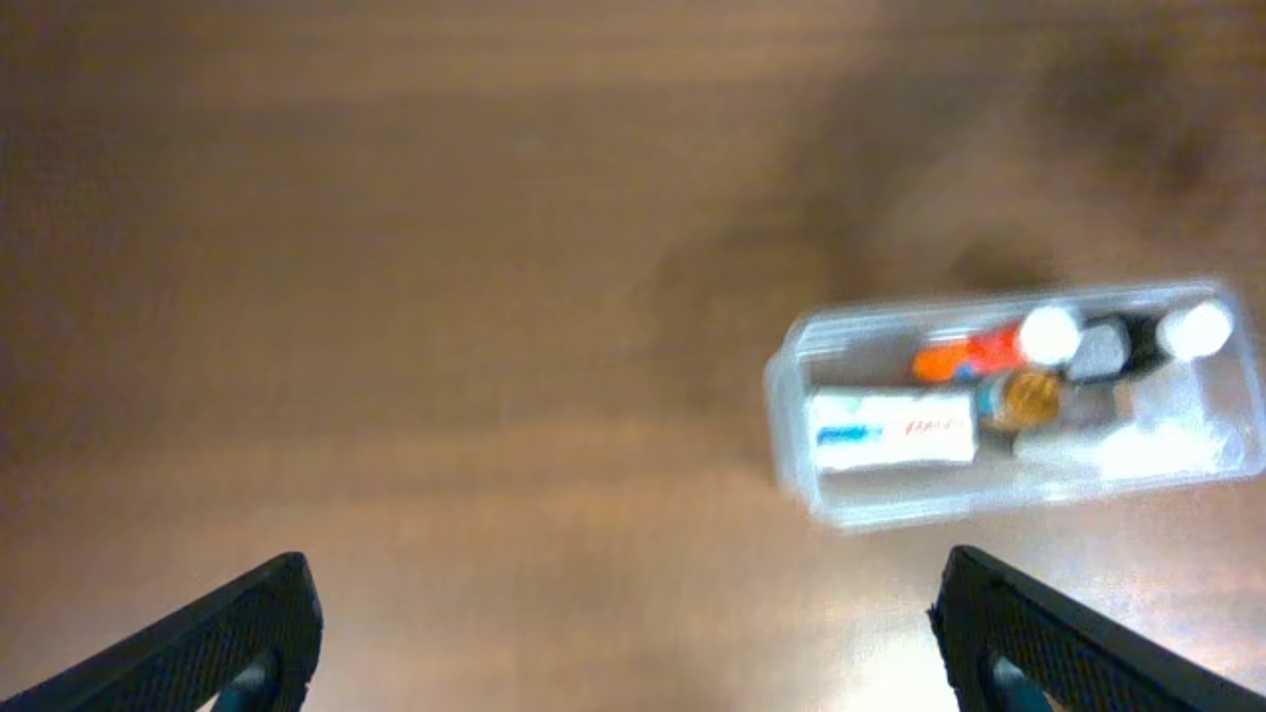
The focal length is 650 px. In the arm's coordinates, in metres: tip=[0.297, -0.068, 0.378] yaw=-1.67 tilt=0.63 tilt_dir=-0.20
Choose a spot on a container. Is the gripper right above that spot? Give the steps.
Container: at (1162, 428)
Spot straight below the gripper: (593, 489)
Gap right in the image ≈ 0.352 m
Gap up in the image ≈ 0.044 m
Image right, in the arm's axes = (cos(yaw), sin(yaw)) = (cos(-1.67), sin(-1.67)) = (-0.099, -0.995)
Image up, in the arm's axes = (-sin(yaw), cos(yaw)) = (0.995, -0.099)
Move = gap right * image right + gap up * image up = 0.352 * (-0.099, -0.995) + 0.044 * (0.995, -0.099) = (0.009, -0.355) m
Goal = tip + move = (0.297, -0.068) + (0.009, -0.355) = (0.306, -0.423) m
Distance to move = sqrt(0.009^2 + (-0.355)^2) = 0.355 m
Lined up (within 0.02 m)? 0.355 >= 0.02, so no
